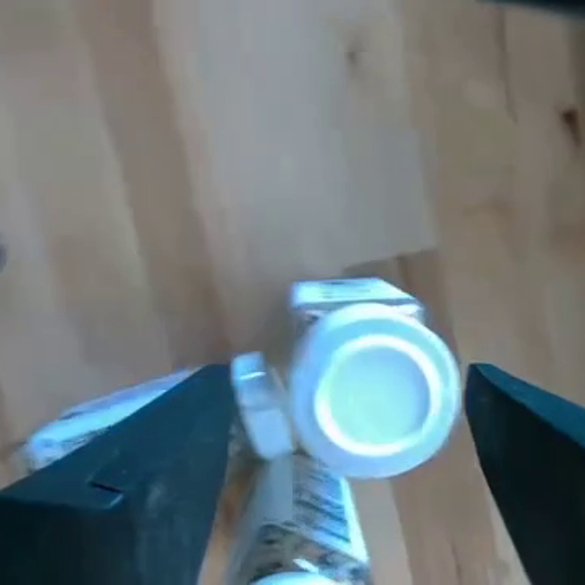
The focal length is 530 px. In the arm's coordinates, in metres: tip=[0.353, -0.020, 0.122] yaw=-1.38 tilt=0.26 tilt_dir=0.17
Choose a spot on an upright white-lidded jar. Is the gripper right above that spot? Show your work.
Upright white-lidded jar: at (377, 387)
Spot straight below the gripper: (342, 362)
Gap right in the picture ~ 0.009 m
Gap up in the picture ~ -0.007 m
Picture right, in the arm's axes = (cos(yaw), sin(yaw)) = (cos(-1.38), sin(-1.38)) = (0.190, -0.982)
Picture up, in the arm's axes = (-sin(yaw), cos(yaw)) = (0.982, 0.190)
Move = gap right * picture right + gap up * picture up = 0.009 * (0.190, -0.982) + (-0.007) * (0.982, 0.190) = (-0.005, -0.010) m
Target = tip + move = (0.353, -0.020) + (-0.005, -0.010) = (0.348, -0.030) m
Length of the move = sqrt((-0.005)**2 + (-0.010)**2) = 0.011 m
Lined up (within 0.02 m)? 0.011 < 0.02, so yes
